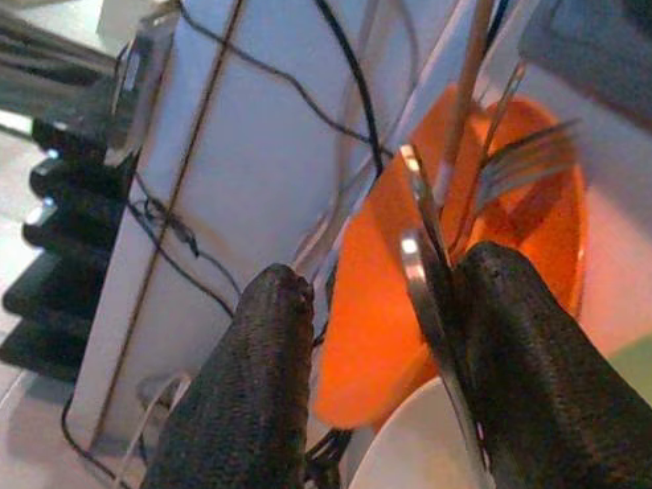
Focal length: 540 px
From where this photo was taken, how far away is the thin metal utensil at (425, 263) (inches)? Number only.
3.2

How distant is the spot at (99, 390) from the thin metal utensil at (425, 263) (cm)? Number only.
62.7

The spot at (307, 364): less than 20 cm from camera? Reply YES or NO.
YES

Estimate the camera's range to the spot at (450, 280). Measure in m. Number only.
0.091

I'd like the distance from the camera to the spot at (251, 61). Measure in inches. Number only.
16.6

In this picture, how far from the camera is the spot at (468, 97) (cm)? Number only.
24.9

